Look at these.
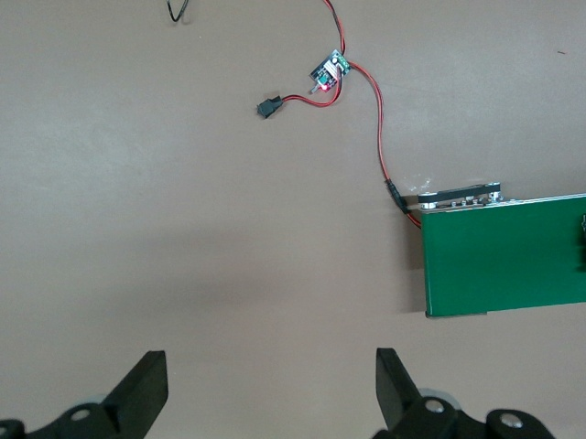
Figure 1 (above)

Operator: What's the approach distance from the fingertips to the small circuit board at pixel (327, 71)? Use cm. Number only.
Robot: 36.5
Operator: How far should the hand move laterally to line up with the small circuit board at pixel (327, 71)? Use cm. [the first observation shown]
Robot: 5.5 to the right
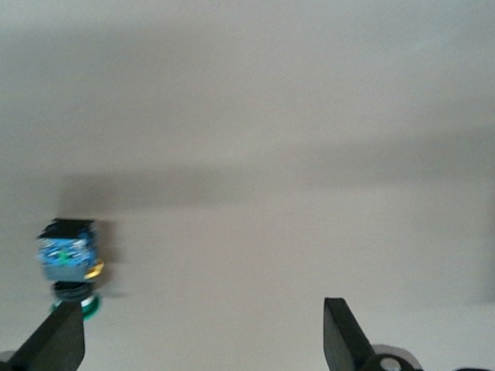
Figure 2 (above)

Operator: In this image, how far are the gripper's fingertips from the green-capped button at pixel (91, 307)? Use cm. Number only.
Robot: 20.2
